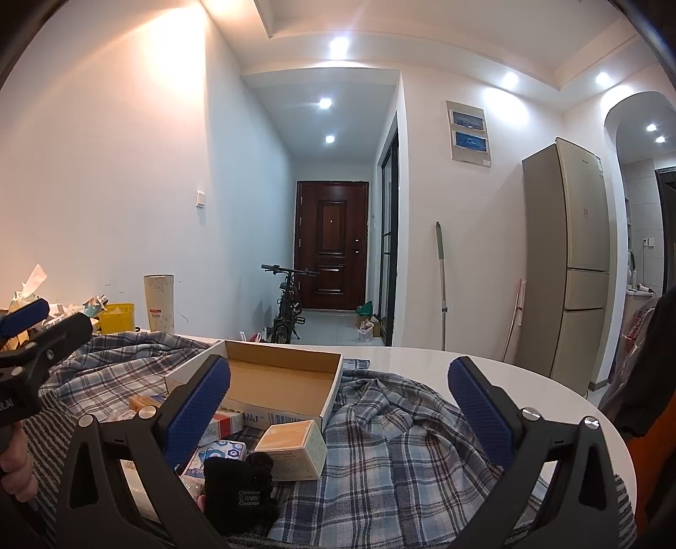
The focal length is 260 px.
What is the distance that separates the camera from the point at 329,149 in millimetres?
3399

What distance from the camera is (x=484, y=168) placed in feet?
4.89

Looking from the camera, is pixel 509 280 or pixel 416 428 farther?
pixel 509 280

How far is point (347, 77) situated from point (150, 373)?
88.02 inches

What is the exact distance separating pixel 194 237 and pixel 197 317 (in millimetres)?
478

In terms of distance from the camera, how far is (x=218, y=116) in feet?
4.41

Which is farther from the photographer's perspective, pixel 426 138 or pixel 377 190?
pixel 377 190

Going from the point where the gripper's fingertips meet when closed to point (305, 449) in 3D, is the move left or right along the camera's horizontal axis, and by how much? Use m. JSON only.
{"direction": "left", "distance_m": 0.028}

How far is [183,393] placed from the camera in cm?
7.4

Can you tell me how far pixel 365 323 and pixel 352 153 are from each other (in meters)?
2.45

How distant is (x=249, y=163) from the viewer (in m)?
2.04

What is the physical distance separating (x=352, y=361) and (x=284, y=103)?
255.8cm

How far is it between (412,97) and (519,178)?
0.99m

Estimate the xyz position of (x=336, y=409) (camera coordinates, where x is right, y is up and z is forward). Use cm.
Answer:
(-0.1, -17.8, 33.4)

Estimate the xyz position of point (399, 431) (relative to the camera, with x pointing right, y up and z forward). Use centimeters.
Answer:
(7.5, -18.0, 27.0)

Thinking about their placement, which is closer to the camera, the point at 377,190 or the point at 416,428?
the point at 416,428

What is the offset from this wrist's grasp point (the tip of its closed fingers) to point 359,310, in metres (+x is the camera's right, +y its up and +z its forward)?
(0.300, -0.341, 3.352)

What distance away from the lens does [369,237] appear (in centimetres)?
413.4

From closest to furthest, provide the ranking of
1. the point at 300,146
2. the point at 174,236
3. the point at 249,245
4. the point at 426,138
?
the point at 174,236 → the point at 426,138 → the point at 249,245 → the point at 300,146

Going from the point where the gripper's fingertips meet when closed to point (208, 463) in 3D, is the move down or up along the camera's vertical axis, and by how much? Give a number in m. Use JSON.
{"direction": "down", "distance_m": 0.104}

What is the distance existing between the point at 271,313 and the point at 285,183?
5.971 ft

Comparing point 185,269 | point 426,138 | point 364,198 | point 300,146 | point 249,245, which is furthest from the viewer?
point 364,198

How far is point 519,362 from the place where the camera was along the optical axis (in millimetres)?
1520

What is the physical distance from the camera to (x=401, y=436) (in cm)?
26.2

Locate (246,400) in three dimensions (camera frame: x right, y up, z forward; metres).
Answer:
(-0.132, -0.174, 0.338)

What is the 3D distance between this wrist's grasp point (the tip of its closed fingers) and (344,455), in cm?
18.2

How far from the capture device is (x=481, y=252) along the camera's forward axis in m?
1.55
